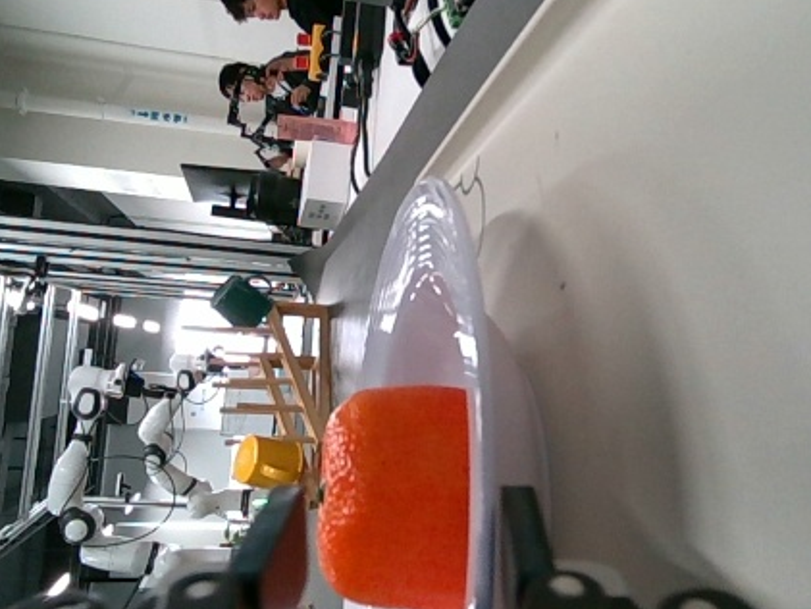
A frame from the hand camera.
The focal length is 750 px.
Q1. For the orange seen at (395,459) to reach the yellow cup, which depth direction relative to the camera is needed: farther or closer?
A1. farther

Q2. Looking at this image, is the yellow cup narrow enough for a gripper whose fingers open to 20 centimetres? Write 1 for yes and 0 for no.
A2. 1

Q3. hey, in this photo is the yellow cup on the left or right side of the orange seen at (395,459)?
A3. left

